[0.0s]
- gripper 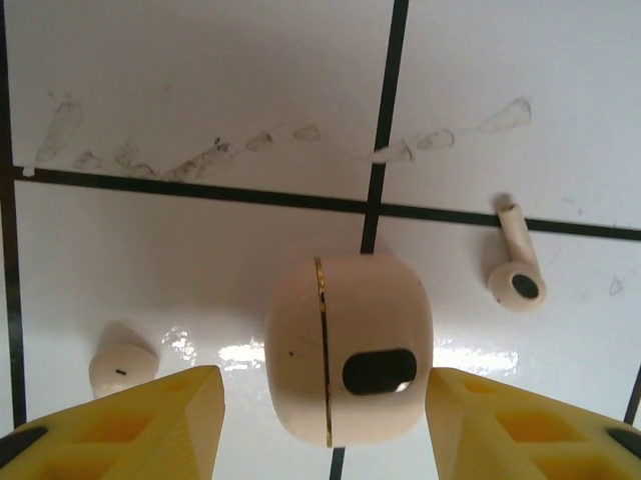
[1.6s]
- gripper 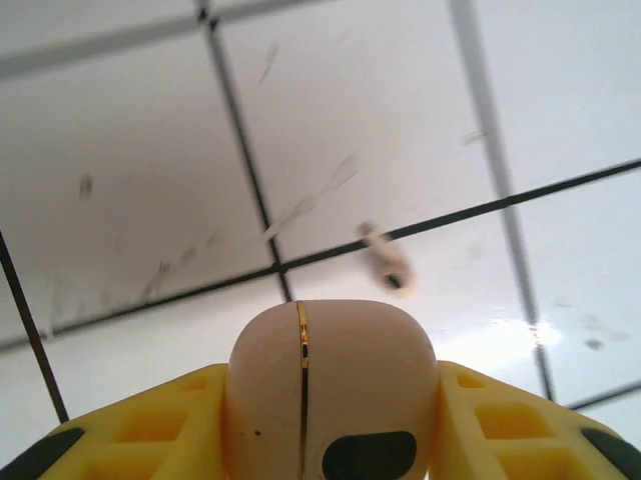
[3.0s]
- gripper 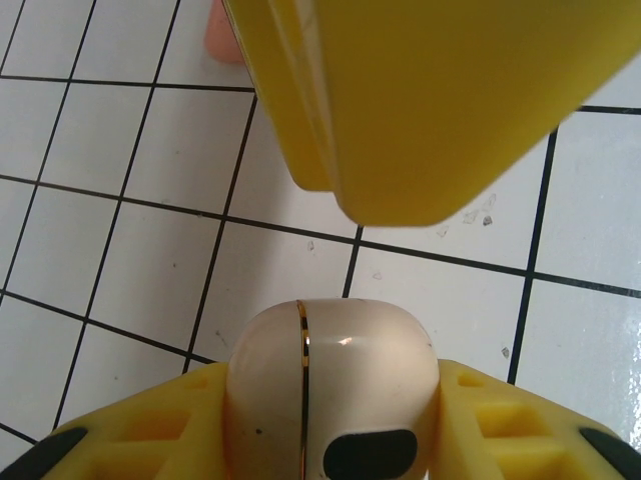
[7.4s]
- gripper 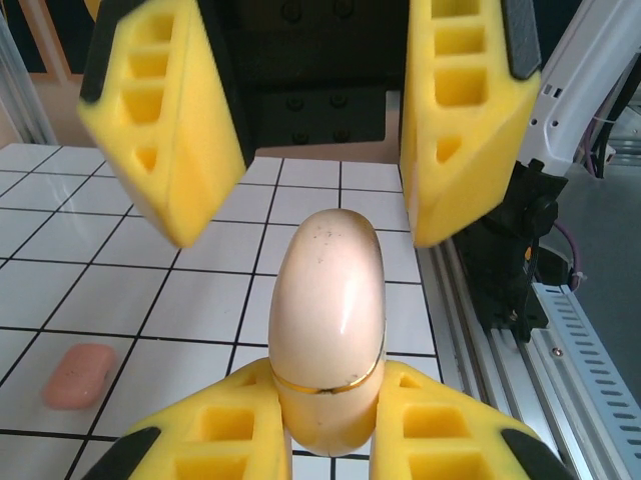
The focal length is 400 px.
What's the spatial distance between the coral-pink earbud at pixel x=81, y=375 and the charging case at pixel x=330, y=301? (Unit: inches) 14.0 inches
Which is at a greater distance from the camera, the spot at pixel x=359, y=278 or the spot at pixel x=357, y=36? the spot at pixel x=357, y=36
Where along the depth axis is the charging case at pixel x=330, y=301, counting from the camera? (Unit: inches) 2.7 inches
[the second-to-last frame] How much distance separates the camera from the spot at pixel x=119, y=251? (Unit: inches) 12.2 inches
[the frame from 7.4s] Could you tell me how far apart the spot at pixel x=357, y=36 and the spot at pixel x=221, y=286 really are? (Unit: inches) 14.5 inches
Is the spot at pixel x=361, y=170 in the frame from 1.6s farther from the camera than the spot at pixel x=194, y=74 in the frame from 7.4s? yes
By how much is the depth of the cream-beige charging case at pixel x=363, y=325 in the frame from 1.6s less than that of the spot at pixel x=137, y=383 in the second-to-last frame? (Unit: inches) 8.2 inches
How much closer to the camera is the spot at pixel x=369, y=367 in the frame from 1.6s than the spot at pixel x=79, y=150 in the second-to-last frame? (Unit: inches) 10.8 inches
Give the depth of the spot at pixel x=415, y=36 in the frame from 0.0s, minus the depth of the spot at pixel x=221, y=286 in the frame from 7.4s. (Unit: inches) -13.8 inches
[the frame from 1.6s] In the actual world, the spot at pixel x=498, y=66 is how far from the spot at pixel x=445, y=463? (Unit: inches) 6.2 inches
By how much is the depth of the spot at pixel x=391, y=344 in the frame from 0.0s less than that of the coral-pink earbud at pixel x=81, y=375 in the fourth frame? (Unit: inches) 9.5 inches
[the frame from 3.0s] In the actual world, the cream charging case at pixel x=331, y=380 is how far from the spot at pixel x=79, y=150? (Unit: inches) 14.2 inches
